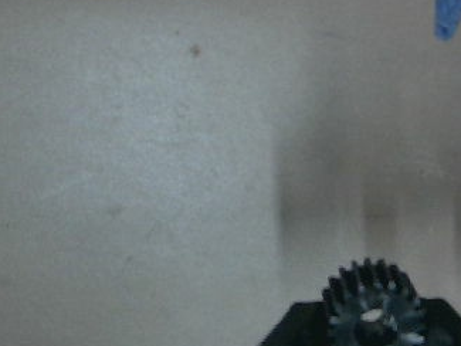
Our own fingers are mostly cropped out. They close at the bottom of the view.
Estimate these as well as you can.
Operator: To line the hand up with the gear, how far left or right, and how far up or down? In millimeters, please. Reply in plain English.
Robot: The in-plane displacement between the gripper axis and the gear amounts to 0 mm to the right and 15 mm up.
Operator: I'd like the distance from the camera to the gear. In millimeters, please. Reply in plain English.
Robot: The camera is separated from the gear by 139 mm.
